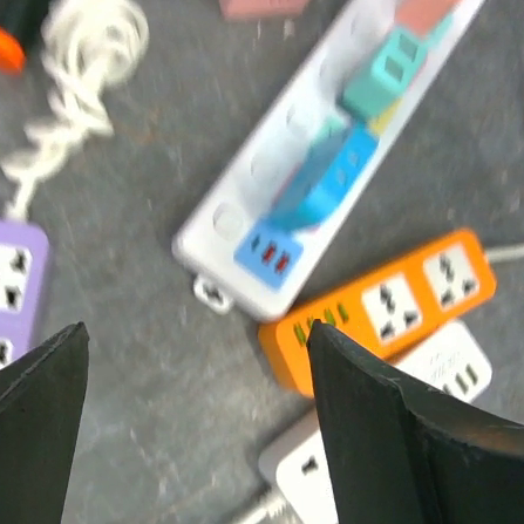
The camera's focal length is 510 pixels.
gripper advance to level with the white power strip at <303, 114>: 20 cm
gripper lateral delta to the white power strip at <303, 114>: right by 6 cm
